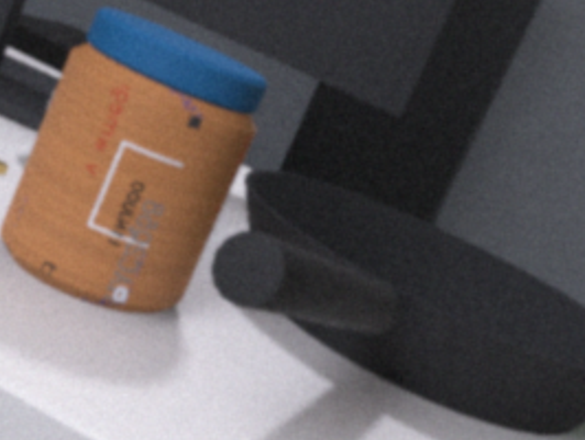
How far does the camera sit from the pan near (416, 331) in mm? Roughly 469 mm.
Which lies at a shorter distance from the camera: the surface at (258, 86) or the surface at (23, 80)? The surface at (258, 86) is closest.
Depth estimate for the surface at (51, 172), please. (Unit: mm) I'd estimate 417 mm.
